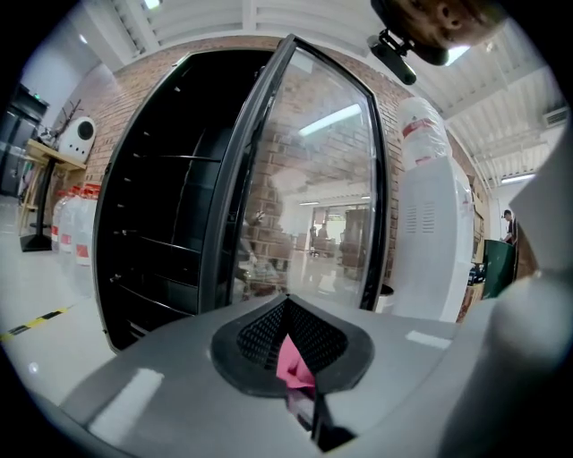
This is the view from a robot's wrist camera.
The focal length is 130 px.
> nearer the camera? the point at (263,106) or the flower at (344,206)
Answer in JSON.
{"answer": null}
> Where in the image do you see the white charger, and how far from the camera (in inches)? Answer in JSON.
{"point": null, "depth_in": null}
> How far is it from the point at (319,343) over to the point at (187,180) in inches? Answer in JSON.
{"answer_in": 25.7}
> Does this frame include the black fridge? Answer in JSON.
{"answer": true}
